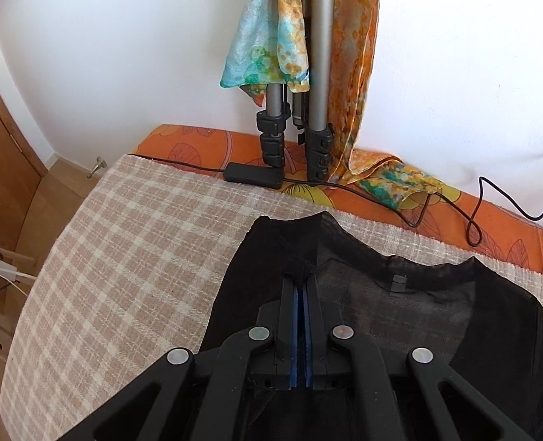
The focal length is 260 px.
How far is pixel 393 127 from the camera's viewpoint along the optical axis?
23.3 cm

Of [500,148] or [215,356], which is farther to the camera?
[500,148]

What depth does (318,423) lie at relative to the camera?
0.14m

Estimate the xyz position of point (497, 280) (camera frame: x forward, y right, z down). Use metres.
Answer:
(0.169, 0.212, 0.059)

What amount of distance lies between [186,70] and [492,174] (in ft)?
1.30

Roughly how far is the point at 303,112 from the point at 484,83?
17.2 centimetres

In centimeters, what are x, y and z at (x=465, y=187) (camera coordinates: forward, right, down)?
(23.5, 22.3, -3.8)

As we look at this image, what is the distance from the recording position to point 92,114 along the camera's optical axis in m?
0.50

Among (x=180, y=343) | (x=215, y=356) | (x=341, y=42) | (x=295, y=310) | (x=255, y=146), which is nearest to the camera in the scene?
(x=215, y=356)

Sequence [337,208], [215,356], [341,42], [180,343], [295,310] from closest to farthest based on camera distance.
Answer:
[215,356] → [295,310] → [341,42] → [180,343] → [337,208]

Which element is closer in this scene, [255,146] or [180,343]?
[180,343]

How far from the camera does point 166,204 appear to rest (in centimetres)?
28.4

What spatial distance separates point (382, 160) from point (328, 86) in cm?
11.7

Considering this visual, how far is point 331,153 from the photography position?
0.797 ft

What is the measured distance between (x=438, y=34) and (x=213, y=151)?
0.29 metres

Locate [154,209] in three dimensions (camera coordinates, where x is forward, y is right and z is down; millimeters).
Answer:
(282, -138, -13)

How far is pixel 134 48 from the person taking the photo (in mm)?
284

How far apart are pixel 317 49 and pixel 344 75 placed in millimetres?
37

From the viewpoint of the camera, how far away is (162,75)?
31.2cm

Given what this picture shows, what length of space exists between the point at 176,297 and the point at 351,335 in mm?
182

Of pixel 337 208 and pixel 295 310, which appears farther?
pixel 337 208

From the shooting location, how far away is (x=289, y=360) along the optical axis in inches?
2.77

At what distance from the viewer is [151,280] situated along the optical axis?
228 mm
